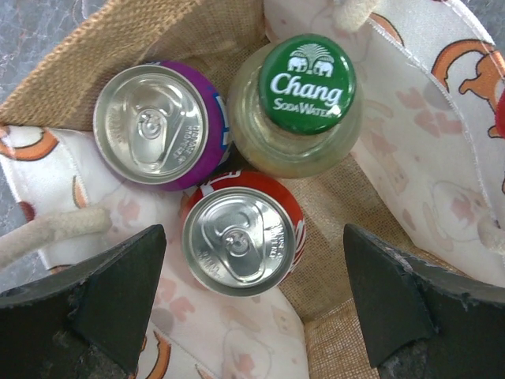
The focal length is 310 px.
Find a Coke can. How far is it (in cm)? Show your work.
Position in the image: (245, 233)
Endpoints: (243, 171), (243, 296)
Size in the image = 296 - 171 = 125 px
Physical size ~ 6.0 cm
Depth = focal length * physical size / size in the image = 310 * 6.0 / 125 = 14.9 cm
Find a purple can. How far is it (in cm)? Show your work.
Position in the image: (160, 124)
Endpoints: (147, 64), (174, 190)
Size in the image = sqrt((174 - 147)**2 + (190 - 64)**2) = 129 px
Physical size ~ 5.9 cm
Depth = focal length * physical size / size in the image = 310 * 5.9 / 129 = 14.2 cm
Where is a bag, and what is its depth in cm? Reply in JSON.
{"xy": [423, 187], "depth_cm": 17.3}
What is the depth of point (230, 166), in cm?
16.9
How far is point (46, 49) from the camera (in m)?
0.251
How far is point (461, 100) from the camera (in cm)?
11.9
